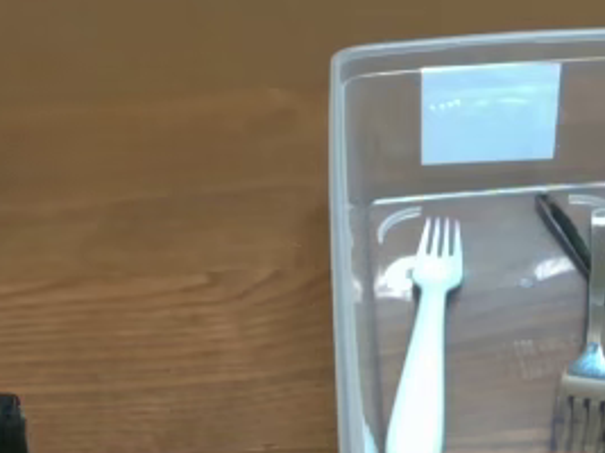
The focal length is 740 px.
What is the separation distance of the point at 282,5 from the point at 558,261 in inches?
12.41

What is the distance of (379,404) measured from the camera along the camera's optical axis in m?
0.319

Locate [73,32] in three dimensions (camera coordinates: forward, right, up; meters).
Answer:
(0.604, -0.181, 0.156)

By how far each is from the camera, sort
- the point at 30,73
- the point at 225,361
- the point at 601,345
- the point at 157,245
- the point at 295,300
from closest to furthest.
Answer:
the point at 601,345 → the point at 225,361 → the point at 295,300 → the point at 157,245 → the point at 30,73

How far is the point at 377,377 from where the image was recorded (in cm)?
33.1

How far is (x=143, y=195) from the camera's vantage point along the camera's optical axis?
19.30 inches

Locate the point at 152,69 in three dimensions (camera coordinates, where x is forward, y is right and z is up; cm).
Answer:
(61.7, -12.1, 13.0)

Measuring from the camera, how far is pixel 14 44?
613 mm

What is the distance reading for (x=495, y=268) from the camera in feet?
1.264

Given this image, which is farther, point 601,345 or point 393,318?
point 393,318

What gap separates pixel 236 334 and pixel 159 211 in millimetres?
132

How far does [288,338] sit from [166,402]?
0.206ft

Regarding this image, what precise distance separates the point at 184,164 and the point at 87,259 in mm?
111

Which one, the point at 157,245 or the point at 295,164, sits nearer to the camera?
the point at 157,245

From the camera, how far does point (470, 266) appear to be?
38.9cm

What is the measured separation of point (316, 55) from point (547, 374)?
1.181 ft

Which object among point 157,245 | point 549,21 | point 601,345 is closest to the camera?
point 601,345

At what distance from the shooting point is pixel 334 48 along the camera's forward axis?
1.954ft

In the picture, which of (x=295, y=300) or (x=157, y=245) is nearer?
(x=295, y=300)

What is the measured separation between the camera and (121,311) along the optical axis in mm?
395

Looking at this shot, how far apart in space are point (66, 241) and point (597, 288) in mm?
303

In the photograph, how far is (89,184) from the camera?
1.670 ft

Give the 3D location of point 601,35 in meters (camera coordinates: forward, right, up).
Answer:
(0.390, 0.167, 0.107)
